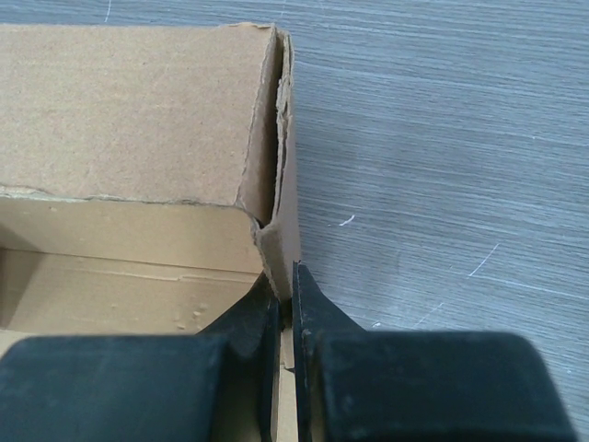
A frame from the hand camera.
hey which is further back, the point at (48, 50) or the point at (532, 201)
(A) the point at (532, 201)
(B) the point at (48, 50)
A

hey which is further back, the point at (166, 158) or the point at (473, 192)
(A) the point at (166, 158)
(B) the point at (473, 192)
B

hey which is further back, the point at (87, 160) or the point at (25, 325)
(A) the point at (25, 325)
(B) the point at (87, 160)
A

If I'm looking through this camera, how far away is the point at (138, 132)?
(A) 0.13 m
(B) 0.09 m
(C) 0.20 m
B

